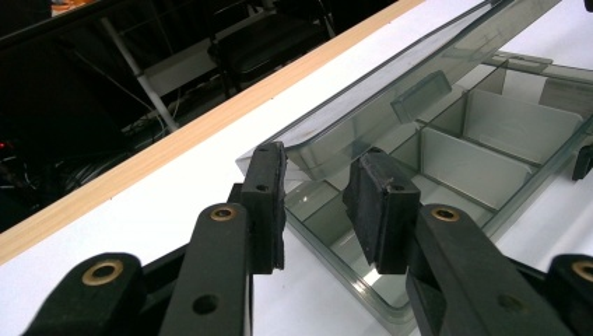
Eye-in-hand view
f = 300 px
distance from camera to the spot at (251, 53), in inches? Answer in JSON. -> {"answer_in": 43.7}
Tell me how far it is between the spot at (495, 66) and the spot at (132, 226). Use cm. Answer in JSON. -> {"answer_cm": 32.0}
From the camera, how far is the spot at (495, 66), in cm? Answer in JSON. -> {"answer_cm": 22.6}
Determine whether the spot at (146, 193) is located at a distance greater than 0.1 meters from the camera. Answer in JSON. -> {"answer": true}
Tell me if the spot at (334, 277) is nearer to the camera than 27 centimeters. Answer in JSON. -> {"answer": true}
